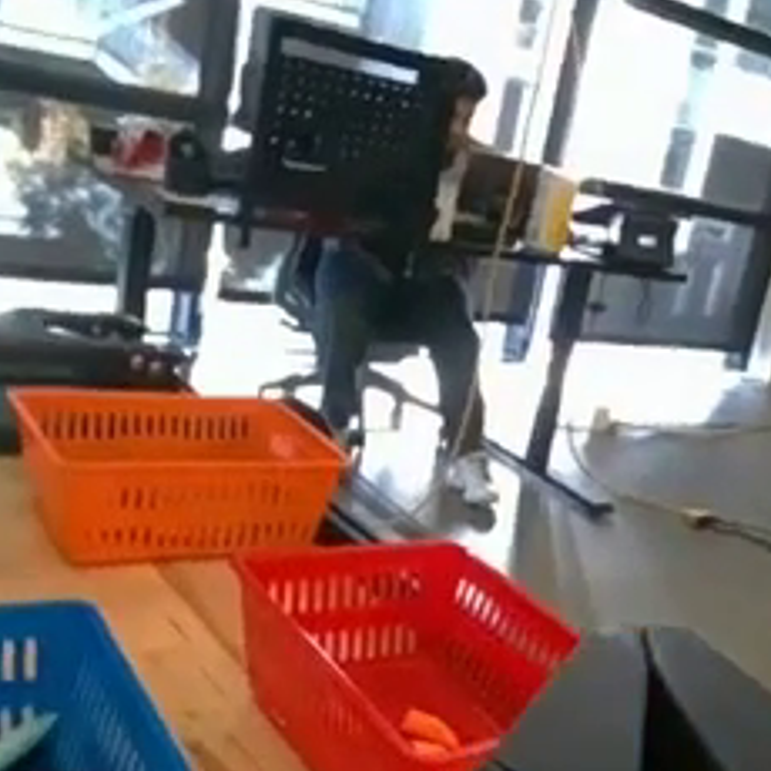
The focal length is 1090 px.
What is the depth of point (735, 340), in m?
5.53
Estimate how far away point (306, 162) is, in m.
2.41
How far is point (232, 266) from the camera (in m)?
3.66
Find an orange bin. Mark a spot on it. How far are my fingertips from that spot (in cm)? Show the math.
Where the fingertips would meet: at (650, 666), depth ≈ 10.9 cm
Orange bin: at (179, 477), depth ≈ 52.9 cm
Forward = object depth − fingertip depth = 52.9 − 10.9 = 42.0 cm
Right of the fingertips ≈ -18.9 cm
Down from the fingertips ≈ -2.0 cm
Distance = √(forward² + right² + down²) = √(42.0² + (-18.9)² + (-2.0)²) = 46.1 cm
